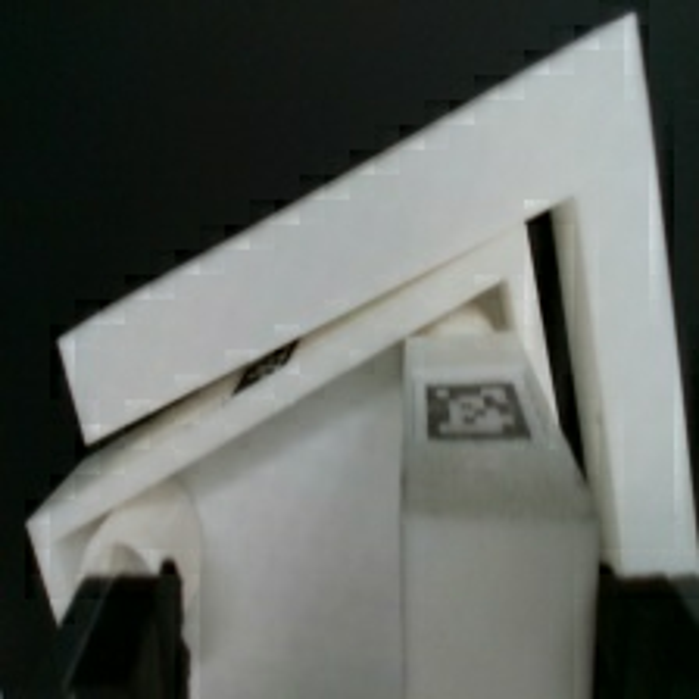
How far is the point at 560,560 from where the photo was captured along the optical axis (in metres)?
0.083

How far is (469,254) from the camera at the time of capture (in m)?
0.134

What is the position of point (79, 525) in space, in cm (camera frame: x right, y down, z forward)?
(-8.8, 3.3, 15.8)

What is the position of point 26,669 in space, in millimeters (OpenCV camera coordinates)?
(-133, 74, 199)

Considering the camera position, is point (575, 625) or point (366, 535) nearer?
point (575, 625)

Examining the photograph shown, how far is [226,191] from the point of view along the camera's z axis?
16.6cm

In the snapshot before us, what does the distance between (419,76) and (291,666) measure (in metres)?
0.123

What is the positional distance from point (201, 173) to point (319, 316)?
0.056m

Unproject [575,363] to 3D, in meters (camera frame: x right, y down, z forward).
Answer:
(0.065, 0.003, 0.146)

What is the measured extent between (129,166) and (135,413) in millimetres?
49

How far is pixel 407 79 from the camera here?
0.155 metres

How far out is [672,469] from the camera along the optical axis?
137 mm

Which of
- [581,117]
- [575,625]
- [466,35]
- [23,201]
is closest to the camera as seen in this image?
[575,625]

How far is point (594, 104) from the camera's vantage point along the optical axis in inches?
4.96

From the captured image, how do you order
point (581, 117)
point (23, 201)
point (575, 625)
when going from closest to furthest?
point (575, 625), point (581, 117), point (23, 201)

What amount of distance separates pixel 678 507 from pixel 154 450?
15.3cm

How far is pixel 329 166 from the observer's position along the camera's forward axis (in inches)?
6.35

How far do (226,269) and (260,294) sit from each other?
0.035 ft

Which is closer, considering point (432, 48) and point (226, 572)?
point (432, 48)

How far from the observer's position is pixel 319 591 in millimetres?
173

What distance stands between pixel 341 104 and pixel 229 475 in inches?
3.16

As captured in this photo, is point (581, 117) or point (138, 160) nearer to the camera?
point (581, 117)

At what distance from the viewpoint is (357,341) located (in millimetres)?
139
